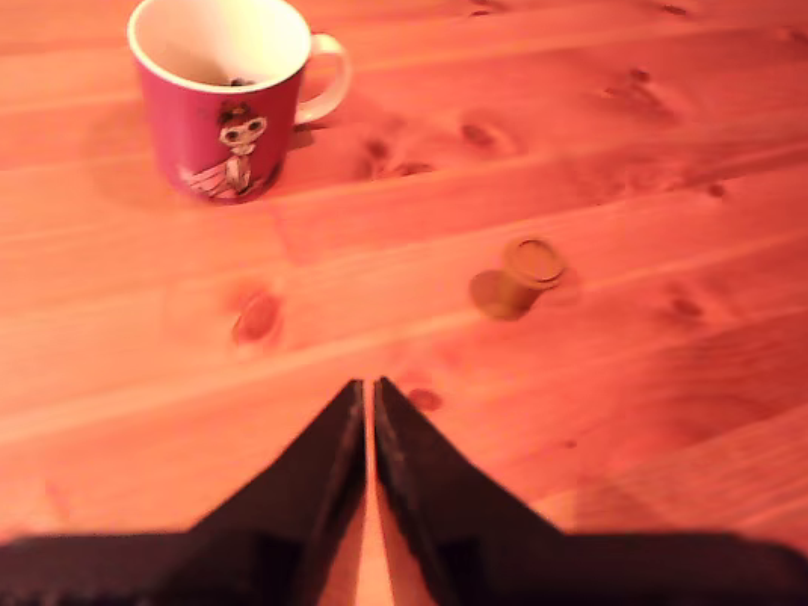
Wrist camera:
Input: Work out how far the cup at 222,50 is from the camera's viewpoint. In centimetres, please.
Output: 36.2 centimetres
Input: How much jaw opening does the cup at 222,50 require, in centimetres?
Output: 9.4 centimetres
